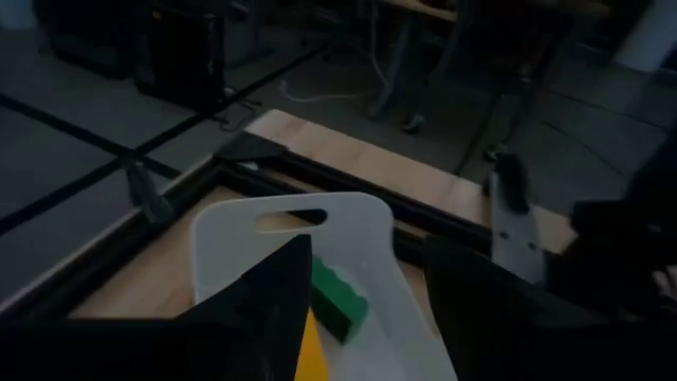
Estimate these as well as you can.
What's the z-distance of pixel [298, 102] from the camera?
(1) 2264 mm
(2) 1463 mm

(1)

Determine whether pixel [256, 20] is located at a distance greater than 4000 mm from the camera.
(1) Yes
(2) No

(2)

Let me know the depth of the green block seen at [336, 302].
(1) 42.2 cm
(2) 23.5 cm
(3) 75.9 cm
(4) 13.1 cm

(2)

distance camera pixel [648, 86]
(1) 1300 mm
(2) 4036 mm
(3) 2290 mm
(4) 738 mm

(2)

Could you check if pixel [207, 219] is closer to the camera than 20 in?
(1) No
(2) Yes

(2)

